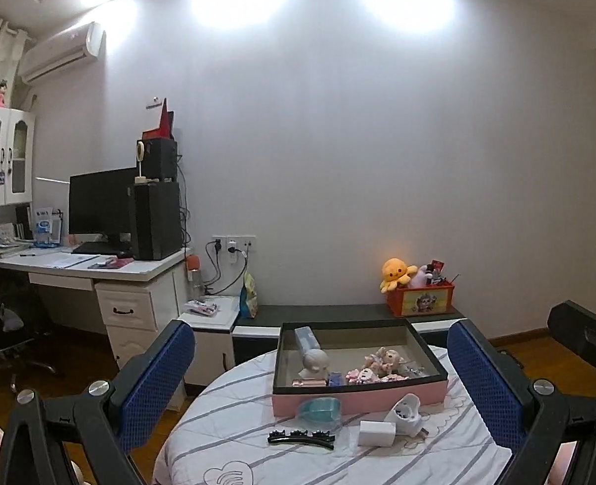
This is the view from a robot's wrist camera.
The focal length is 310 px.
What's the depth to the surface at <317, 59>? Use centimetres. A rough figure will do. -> 144 cm
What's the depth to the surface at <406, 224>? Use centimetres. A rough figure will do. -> 155 cm
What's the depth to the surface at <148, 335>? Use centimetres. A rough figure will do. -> 115 cm
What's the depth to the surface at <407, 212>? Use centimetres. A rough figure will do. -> 154 cm
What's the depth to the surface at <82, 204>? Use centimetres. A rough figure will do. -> 144 cm
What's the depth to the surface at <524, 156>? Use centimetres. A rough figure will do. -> 146 cm
